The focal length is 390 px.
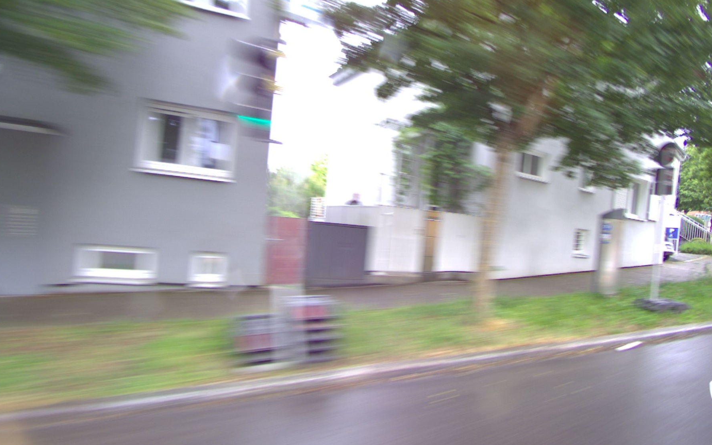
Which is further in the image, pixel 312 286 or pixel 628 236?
pixel 628 236

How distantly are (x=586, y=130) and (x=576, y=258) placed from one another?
235 inches

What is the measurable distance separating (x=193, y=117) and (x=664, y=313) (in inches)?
349

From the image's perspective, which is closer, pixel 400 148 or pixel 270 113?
pixel 270 113

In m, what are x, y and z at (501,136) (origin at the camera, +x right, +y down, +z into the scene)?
(2.05, -1.16, 5.60)

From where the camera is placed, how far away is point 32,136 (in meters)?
6.22

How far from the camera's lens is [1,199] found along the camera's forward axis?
616 cm

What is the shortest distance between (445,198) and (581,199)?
4.48 metres

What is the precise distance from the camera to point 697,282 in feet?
27.8

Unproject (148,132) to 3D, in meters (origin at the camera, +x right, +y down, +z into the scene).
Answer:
(-3.77, -1.56, 7.07)

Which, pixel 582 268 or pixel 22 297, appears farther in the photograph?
pixel 582 268

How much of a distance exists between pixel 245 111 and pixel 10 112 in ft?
14.2

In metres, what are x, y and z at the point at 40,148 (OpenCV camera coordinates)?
(-5.09, -1.14, 6.24)

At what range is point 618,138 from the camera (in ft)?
21.2

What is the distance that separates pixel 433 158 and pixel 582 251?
5.63 metres

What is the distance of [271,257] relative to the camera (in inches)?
302

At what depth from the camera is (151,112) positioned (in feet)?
23.6

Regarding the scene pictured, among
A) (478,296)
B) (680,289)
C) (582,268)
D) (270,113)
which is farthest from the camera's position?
(582,268)

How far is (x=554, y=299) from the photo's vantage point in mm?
6818

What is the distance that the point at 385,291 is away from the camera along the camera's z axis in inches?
312

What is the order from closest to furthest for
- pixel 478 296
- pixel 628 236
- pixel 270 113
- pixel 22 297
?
pixel 270 113 → pixel 478 296 → pixel 22 297 → pixel 628 236

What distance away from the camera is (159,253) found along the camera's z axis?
270 inches

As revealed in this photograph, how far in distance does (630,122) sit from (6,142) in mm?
9751
